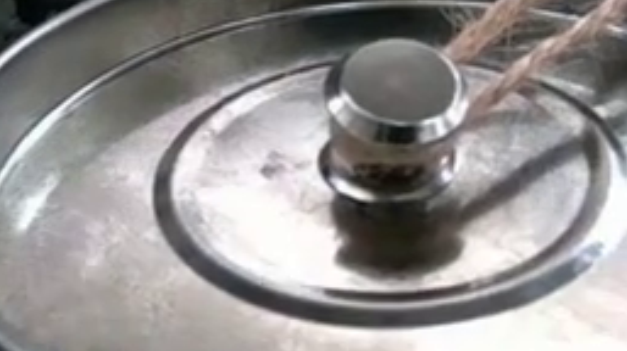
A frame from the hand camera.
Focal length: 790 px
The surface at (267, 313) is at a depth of 9 centimetres.
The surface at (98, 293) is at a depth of 9 centimetres.
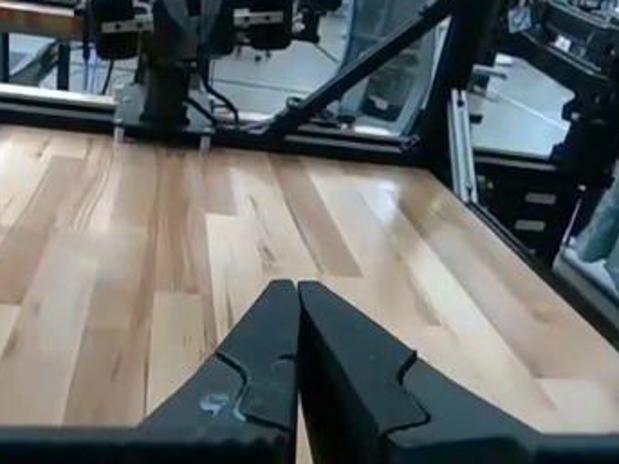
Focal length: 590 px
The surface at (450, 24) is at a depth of 80 centimetres.
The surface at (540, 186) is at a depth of 93 centimetres.
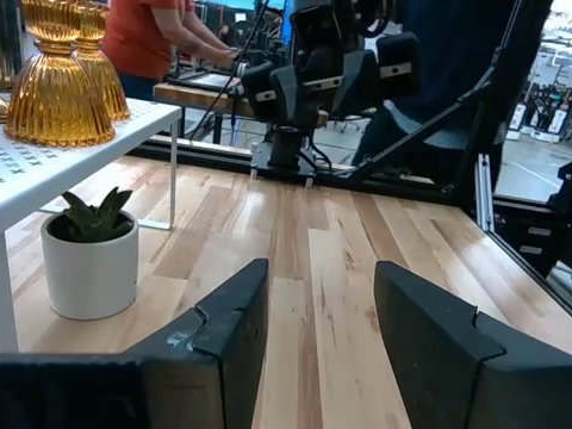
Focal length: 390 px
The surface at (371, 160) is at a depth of 81 centimetres.
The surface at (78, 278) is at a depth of 32 centimetres.
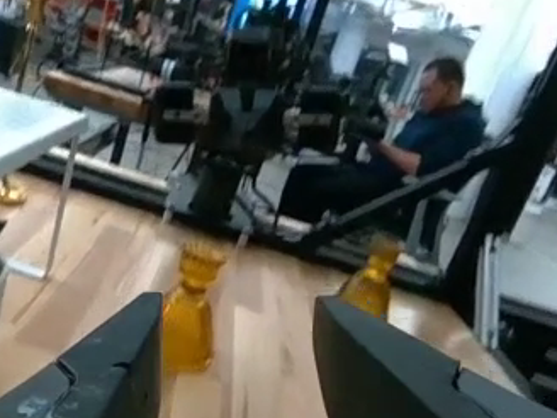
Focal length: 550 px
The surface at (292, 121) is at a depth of 56 centimetres.
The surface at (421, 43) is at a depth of 376 centimetres.
